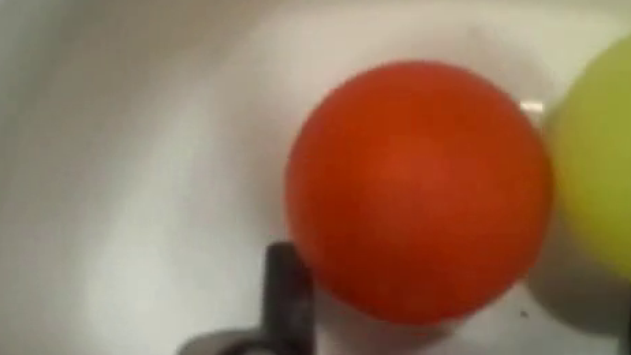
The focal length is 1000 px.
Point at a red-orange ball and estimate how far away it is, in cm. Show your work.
Location: (417, 164)
Edges: (309, 266), (525, 117)
Size in the image = √((525 - 309)² + (266 - 117)²) = 262 px
Real size ≈ 4.0 cm
Depth = focal length × real size / size in the image = 1000 × 4.0 / 262 = 15.3 cm
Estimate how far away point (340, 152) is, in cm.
14.9
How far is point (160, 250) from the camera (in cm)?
17.7
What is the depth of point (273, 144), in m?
0.17
